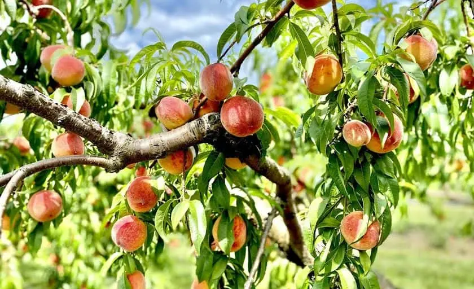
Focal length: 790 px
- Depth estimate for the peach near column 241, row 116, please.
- roughly 4.1 feet
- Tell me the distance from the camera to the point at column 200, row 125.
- roughly 4.2 feet
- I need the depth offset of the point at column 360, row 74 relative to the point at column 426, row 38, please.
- roughly -0.6 feet
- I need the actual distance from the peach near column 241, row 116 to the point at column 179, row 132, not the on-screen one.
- roughly 0.4 feet
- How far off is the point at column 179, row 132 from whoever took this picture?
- roughly 4.2 feet
